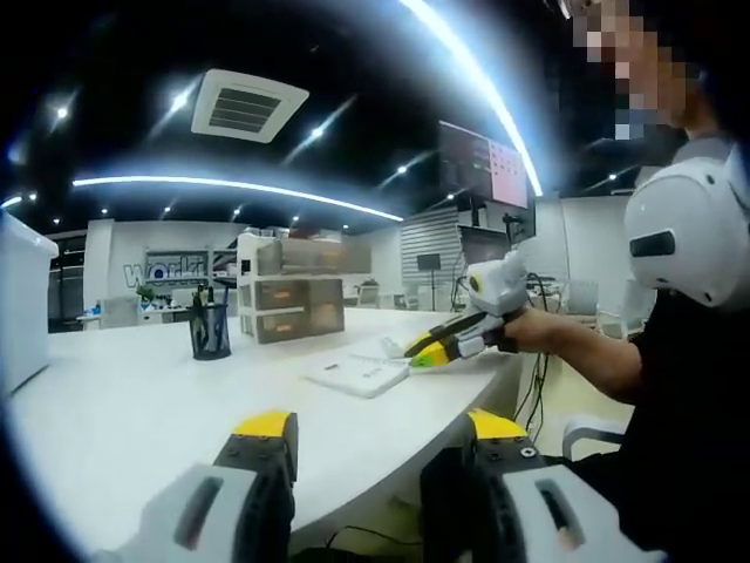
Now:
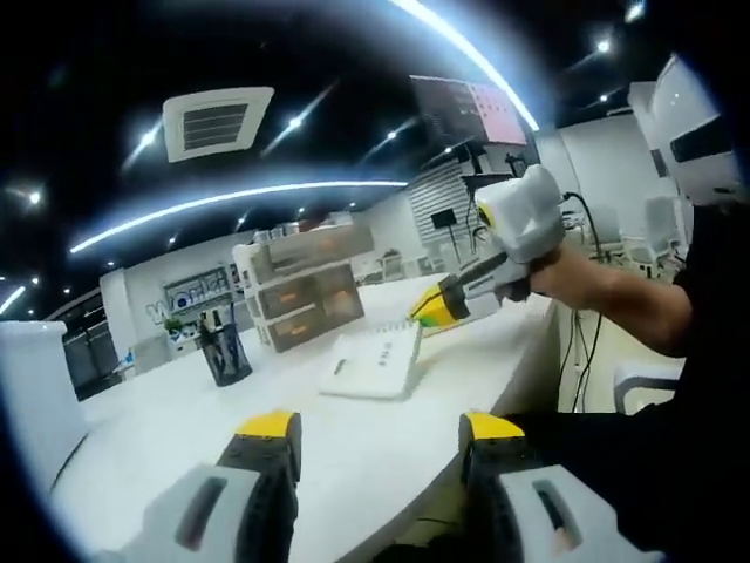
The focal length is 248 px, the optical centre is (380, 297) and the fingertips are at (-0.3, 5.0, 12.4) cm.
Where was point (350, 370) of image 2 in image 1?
[335, 376]
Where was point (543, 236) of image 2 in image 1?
[515, 297]
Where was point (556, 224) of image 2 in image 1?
[522, 291]
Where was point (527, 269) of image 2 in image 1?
[503, 320]
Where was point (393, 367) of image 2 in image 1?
[376, 382]
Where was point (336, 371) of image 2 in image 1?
[321, 374]
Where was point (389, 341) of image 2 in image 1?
[374, 361]
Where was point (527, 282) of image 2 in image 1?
[503, 329]
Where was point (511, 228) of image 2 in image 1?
[494, 290]
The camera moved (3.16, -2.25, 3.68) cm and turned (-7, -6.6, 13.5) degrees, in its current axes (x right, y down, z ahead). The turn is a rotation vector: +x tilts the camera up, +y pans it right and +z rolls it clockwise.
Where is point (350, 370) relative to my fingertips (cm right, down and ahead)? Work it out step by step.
In image 1: (335, 376)
Lens distortion: small
With the camera's turn undone = (335, 376) rotated by (7, 6.6, -13.5) degrees = (380, 348)
Disparity in x = 380 − 350 = 30 px
Pixels from centre = 380 − 380 = 0 px
Depth = (focal length × move right − pixels from centre × move ahead) ÷ disparity = (248 × 3.16 − 0 × 3.68) ÷ 30 = (783.68 − 0) ÷ 30 = 783.68 ÷ 30 = 26.1 cm
Right of the camera ≈ -3.2 cm
Down from the camera ≈ 7.9 cm
Offset = (right, down, depth) − fingertips = (-3.2, 7.9, 26.1) − (-0.3, 5.0, 12.4) = (-2.9, 2.9, 13.7) cm
If I closed now, would that point be between the fingertips? no
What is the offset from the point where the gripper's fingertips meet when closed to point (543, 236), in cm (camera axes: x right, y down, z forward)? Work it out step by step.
In image 1: (515, 297)
Lens distortion: too large to triangulate
Estimated depth ≈ 17.4 cm
Right of the camera ≈ 13.9 cm
Down from the camera ≈ -5.2 cm
Offset = (right, down, depth) − fingertips = (13.9, -5.2, 17.4) − (-0.3, 5.0, 12.4) = (14.2, -10.2, 5.0) cm
If I closed now, would that point be between the fingertips? no
